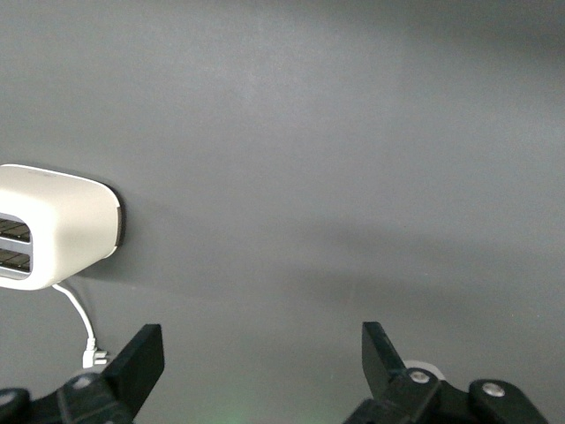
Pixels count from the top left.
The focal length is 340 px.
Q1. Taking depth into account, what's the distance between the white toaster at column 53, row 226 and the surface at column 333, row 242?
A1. ~15.4 inches

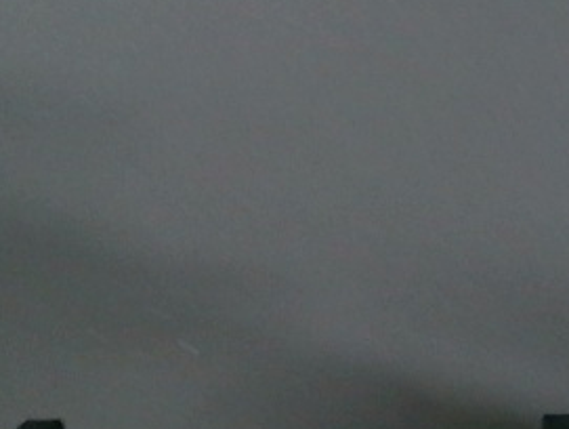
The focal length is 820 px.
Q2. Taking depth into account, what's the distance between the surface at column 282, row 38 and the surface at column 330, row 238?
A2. ~3.1 inches

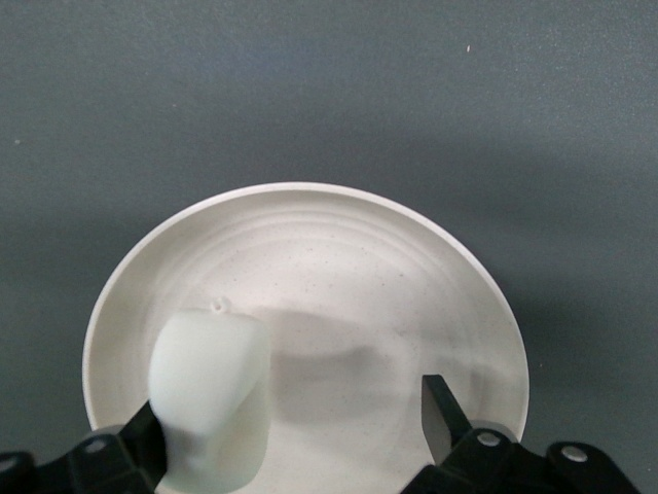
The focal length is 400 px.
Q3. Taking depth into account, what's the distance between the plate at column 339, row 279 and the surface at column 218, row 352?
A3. ~2.6 inches

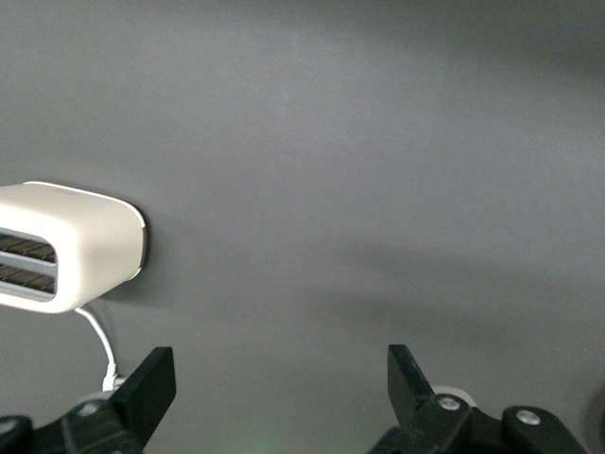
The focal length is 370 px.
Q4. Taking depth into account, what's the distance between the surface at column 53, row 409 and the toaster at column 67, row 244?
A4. ~18.1 inches

